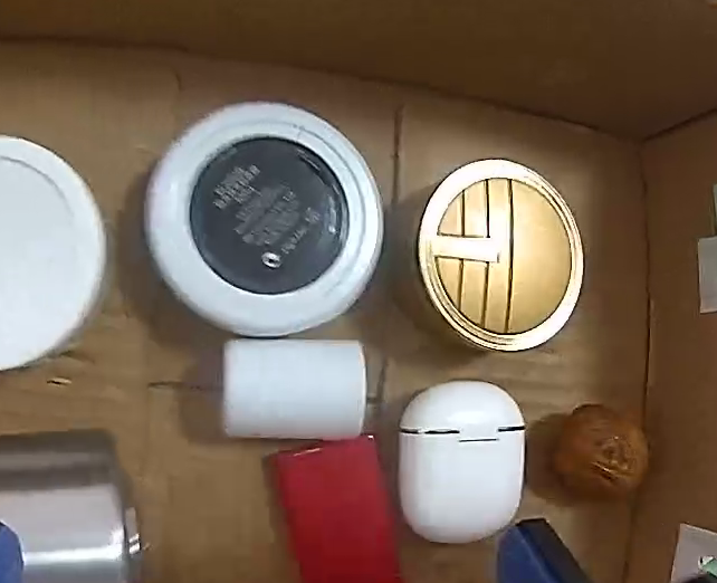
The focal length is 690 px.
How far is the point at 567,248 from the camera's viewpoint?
23.2 centimetres

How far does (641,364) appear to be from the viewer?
274mm

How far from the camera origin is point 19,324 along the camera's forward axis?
166 mm

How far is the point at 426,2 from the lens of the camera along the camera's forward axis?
19.7cm

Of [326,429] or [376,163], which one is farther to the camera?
[376,163]

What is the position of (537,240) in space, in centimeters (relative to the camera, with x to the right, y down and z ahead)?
(6.1, -1.7, 22.7)

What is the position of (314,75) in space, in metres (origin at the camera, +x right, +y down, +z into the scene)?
(-0.014, -0.079, 0.242)

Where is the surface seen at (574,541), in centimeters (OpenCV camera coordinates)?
(9.0, 9.8, 25.6)

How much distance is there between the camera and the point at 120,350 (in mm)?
212

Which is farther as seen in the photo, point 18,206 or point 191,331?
point 191,331

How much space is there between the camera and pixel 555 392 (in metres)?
0.26

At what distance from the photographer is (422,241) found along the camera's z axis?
0.709 feet

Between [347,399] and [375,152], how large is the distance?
0.09 m

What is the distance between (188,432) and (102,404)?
30mm

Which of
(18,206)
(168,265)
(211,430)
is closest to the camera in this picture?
(18,206)

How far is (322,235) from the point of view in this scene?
0.21 m

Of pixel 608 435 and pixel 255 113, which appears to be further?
pixel 608 435

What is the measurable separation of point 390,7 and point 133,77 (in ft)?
0.30

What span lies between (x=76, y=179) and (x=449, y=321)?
12.0 centimetres

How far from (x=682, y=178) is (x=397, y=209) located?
125mm

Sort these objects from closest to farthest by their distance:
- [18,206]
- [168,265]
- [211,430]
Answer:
[18,206], [168,265], [211,430]

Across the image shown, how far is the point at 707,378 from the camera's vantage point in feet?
0.79
